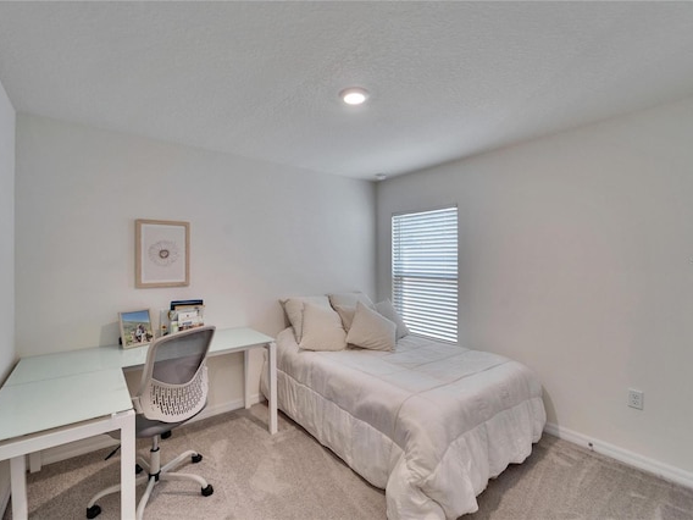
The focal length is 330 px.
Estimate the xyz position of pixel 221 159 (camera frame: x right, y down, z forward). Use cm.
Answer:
(-115, -92, 300)

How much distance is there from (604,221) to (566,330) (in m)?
0.85

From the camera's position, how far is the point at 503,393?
7.15 feet

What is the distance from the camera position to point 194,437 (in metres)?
2.55

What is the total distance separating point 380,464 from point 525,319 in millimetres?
1709

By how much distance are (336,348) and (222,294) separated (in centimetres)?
115

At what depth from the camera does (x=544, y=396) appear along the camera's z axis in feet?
8.67

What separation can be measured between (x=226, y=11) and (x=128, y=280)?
2.09m

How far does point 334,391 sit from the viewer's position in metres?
2.32

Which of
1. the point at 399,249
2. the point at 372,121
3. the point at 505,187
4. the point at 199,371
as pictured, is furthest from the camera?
the point at 399,249

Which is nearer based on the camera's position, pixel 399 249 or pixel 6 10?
pixel 6 10

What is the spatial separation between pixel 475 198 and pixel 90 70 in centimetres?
294

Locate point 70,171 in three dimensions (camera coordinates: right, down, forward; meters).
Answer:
(-1.99, -0.64, 2.33)

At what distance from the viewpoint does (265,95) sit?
1980 millimetres

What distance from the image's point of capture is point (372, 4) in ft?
4.17

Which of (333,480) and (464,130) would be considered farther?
(464,130)

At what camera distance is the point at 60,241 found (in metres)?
2.29

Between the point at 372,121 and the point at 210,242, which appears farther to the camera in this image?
the point at 210,242

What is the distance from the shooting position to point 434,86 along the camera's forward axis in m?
1.87

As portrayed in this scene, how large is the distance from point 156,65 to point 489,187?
2.66 meters

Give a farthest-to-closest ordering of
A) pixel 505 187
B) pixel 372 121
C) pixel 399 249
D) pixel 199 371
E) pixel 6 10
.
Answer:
pixel 399 249, pixel 505 187, pixel 372 121, pixel 199 371, pixel 6 10

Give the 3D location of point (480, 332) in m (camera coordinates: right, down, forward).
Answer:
(1.24, 0.68, 3.07)

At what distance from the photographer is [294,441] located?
98.2 inches
